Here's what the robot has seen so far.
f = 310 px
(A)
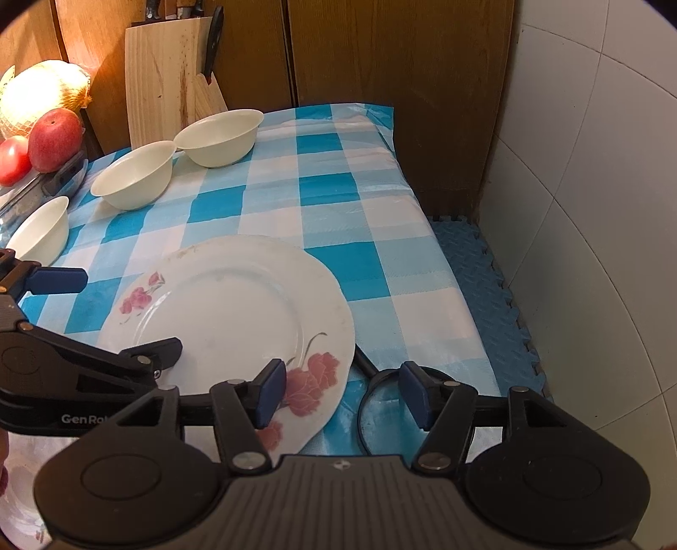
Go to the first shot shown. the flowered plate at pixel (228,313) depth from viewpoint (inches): 7.9
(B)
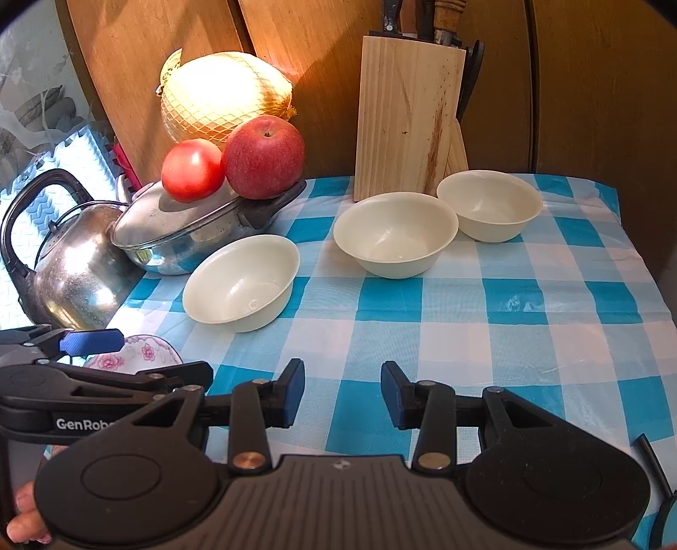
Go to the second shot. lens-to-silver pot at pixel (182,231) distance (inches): 11.6
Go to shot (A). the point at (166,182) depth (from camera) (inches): 12.1
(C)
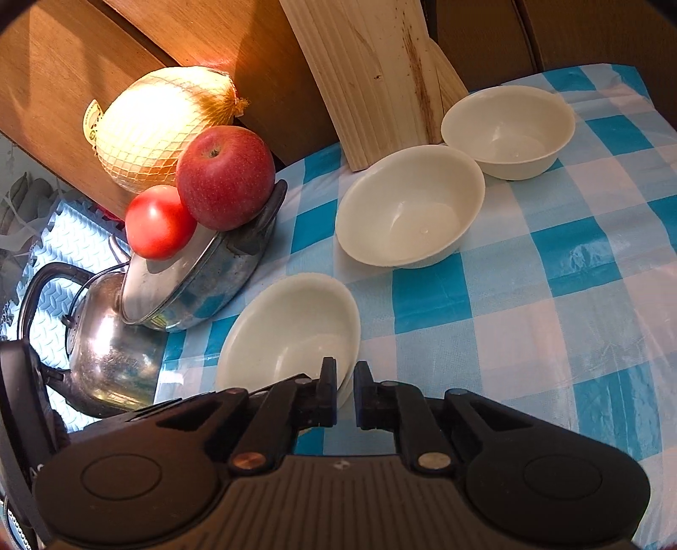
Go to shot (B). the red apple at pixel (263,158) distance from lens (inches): 10.3
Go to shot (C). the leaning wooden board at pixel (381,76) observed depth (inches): 9.2
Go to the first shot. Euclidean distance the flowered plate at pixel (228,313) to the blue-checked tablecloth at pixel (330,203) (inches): 5.6
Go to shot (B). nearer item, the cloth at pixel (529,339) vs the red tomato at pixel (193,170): cloth
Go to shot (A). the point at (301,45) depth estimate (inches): 14.1
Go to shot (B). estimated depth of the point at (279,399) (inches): 3.7
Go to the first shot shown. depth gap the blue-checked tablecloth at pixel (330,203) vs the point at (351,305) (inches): 2.8
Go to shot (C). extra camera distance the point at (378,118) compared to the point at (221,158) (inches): 2.7
